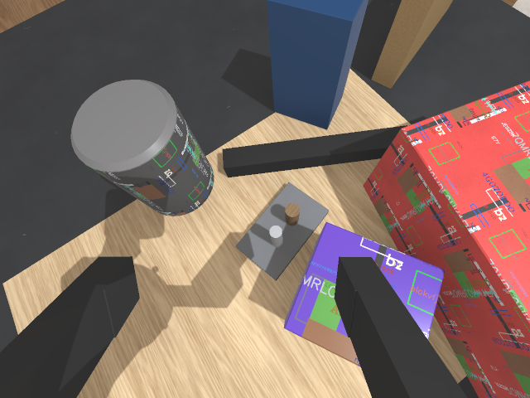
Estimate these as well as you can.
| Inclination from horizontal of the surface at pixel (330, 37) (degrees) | 90 |
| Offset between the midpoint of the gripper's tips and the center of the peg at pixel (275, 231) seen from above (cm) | 4.2 |
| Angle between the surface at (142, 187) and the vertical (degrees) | 0 |
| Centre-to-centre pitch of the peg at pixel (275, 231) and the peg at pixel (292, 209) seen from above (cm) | 2.5 |
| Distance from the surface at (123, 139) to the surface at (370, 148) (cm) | 20.8 |
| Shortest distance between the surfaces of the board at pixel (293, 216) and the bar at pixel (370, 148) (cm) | 1.7 |
